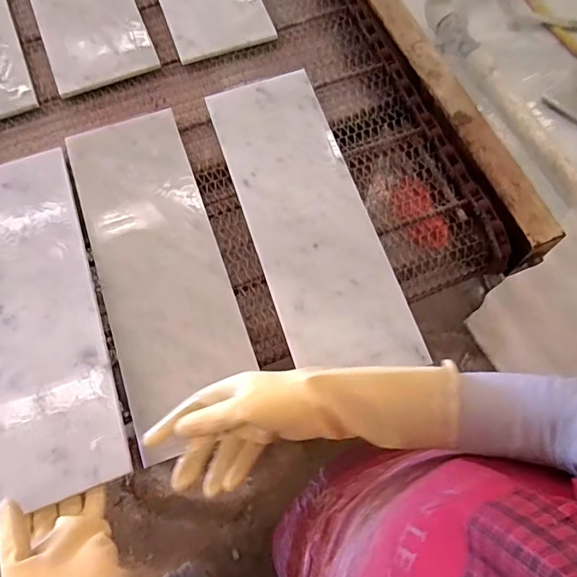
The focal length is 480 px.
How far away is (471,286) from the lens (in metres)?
1.634

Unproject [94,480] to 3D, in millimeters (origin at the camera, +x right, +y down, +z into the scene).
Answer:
(-191, 188, 470)

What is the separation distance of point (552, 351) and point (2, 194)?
4.264 feet

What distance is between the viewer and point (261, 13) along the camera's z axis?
779 millimetres

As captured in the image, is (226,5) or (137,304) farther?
(226,5)

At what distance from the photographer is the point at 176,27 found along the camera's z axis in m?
0.784

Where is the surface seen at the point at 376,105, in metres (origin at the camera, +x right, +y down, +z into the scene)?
(0.133, -0.279, 0.725)

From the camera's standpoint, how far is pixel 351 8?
0.807m

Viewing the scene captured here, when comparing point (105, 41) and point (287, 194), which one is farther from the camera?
point (105, 41)

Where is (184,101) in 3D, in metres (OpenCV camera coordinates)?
(-0.162, -0.291, 0.747)

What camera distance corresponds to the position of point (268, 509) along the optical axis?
48.94 inches

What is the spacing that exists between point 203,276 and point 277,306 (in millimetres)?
103

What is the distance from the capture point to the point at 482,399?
0.378 m

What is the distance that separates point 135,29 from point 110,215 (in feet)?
1.132

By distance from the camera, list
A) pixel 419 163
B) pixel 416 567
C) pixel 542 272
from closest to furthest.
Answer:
pixel 416 567 < pixel 419 163 < pixel 542 272

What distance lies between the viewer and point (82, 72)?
0.732m

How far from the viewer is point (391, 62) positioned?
75.7cm

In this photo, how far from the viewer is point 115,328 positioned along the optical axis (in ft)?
1.949

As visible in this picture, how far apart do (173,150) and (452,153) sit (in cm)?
39.9

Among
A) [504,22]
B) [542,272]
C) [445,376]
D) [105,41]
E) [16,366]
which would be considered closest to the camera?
[445,376]

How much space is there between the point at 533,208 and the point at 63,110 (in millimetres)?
704

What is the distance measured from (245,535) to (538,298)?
3.296 ft
